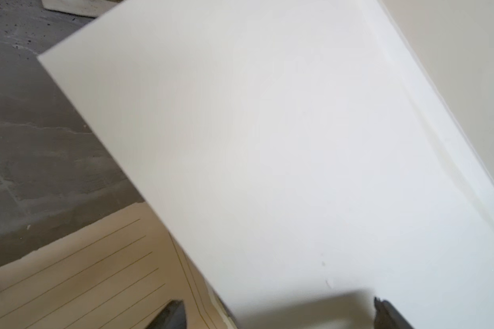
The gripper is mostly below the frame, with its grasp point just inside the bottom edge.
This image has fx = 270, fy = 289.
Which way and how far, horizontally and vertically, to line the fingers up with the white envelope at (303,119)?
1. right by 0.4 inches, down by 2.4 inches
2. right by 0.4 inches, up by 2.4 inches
2
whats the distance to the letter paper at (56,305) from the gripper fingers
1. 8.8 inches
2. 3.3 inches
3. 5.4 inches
3
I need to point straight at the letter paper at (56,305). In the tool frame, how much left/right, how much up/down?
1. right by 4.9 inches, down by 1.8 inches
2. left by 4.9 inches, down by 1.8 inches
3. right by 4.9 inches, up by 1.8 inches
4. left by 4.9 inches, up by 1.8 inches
2
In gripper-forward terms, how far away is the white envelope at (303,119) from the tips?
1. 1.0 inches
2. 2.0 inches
1
